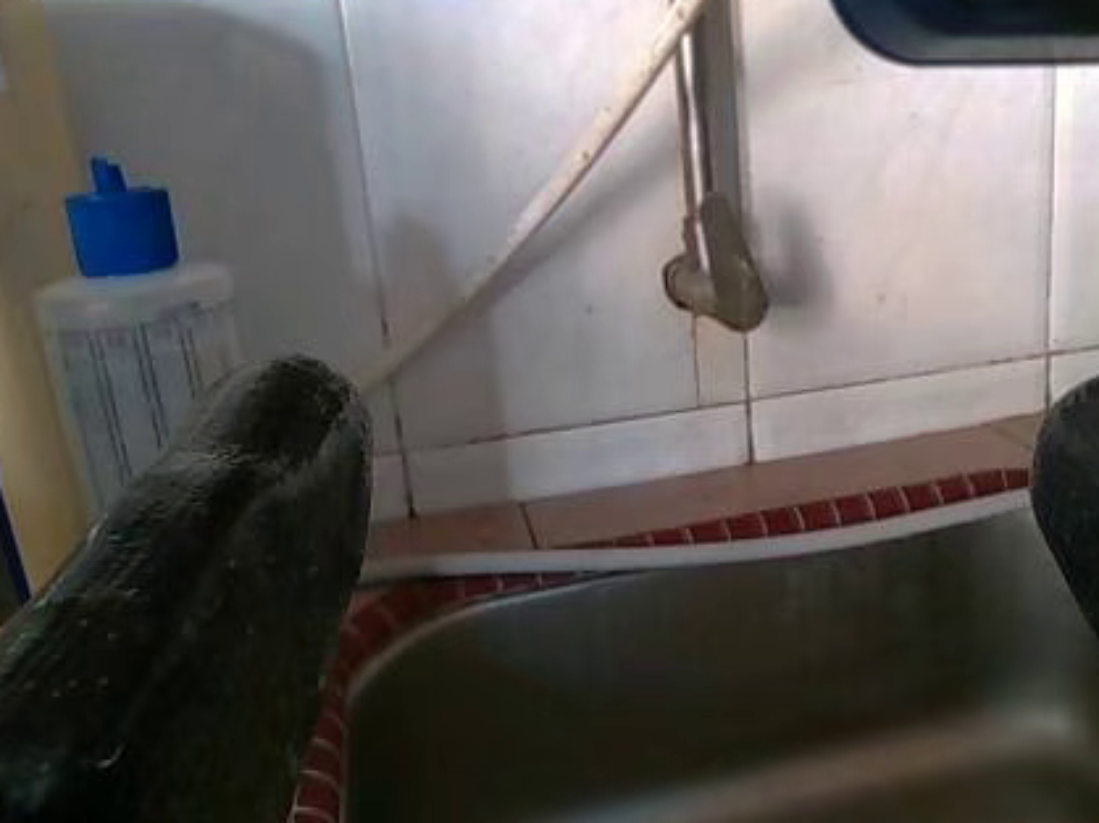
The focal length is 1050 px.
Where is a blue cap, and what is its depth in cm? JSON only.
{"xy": [122, 227], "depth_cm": 33.5}
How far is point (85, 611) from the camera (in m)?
0.062
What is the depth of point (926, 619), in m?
0.546
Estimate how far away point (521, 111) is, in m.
0.532
